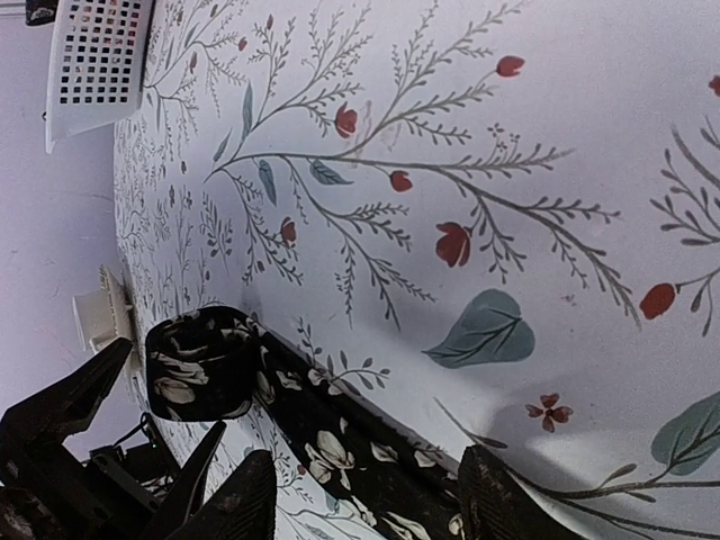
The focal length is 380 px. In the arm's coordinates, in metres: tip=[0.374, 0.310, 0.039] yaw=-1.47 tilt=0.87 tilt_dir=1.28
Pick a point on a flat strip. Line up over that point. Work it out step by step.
Flat strip: at (360, 450)
Going straight down, the gripper lands at: (430, 425)
Error right in the image ≈ -0.022 m
Error up in the image ≈ -0.016 m
Image right, in the arm's axes = (cos(yaw), sin(yaw)) = (cos(-1.47), sin(-1.47)) = (0.101, -0.995)
Image up, in the arm's axes = (-sin(yaw), cos(yaw)) = (0.995, 0.101)
Move = error right × image right + error up × image up = -0.022 × (0.101, -0.995) + (-0.016) × (0.995, 0.101) = (-0.018, 0.020) m
Target = tip + move = (0.374, 0.310) + (-0.018, 0.020) = (0.356, 0.330) m
Distance to move = √((-0.018)² + 0.020²) = 0.027 m
Lined up before moving (within 0.02 m)? 0.027 ≥ 0.02, so no
